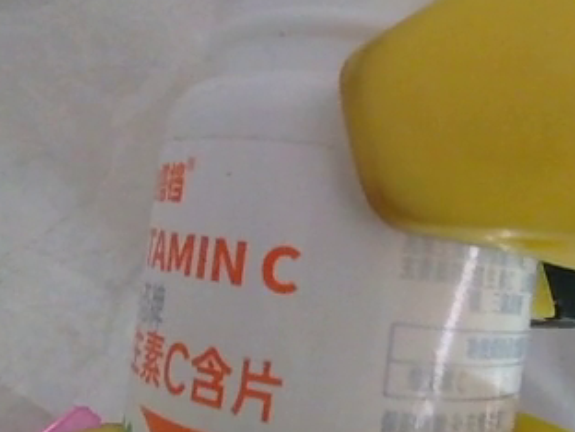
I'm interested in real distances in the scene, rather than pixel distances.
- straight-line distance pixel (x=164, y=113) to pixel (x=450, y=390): 34.9cm
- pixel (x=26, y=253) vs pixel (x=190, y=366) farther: pixel (x=26, y=253)
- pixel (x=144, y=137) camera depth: 38.4cm
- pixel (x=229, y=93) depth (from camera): 7.1cm
